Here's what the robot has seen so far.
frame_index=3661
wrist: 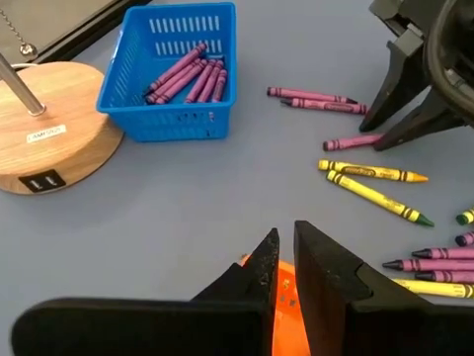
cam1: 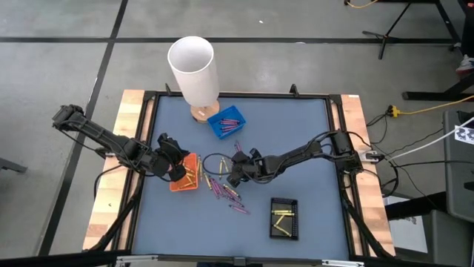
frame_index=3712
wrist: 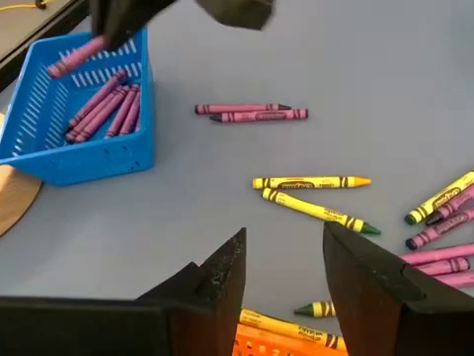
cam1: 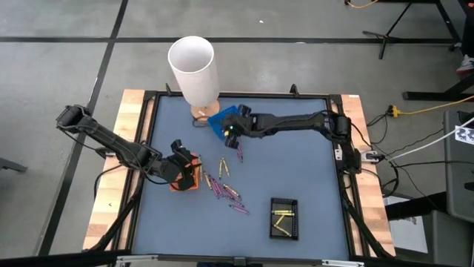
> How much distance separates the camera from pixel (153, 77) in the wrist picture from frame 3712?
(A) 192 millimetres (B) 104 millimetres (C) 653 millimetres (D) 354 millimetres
D
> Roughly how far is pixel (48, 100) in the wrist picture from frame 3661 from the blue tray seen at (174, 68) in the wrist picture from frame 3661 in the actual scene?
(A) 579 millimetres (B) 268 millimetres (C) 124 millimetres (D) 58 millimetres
C
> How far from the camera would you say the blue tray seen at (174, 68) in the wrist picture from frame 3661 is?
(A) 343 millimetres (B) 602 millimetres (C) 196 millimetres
A
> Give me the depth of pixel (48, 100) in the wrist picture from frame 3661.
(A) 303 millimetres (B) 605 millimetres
A
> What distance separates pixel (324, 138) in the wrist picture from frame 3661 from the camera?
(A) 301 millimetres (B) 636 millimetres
A
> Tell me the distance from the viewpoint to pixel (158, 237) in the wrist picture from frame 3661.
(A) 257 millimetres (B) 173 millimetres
A
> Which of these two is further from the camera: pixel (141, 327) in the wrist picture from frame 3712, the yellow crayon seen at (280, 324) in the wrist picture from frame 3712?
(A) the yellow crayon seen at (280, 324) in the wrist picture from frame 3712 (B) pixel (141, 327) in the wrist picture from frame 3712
A
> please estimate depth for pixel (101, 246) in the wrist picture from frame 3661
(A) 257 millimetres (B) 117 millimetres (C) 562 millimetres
A
